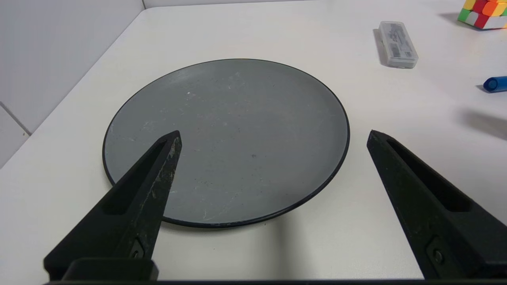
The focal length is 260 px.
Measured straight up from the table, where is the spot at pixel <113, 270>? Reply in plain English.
Its height is 0.12 m.
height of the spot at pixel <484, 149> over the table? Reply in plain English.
It's 0.00 m up.
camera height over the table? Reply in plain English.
It's 0.18 m up.
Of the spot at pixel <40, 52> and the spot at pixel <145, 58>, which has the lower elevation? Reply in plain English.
The spot at pixel <145, 58> is lower.
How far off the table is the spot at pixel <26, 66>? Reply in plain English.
It's 0.05 m up.
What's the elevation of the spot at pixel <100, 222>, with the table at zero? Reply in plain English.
Its height is 0.12 m.
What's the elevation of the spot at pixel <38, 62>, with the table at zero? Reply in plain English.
It's 0.05 m up.
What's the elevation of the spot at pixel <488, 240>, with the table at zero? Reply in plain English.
Its height is 0.11 m.
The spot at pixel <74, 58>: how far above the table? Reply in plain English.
It's 0.03 m up.
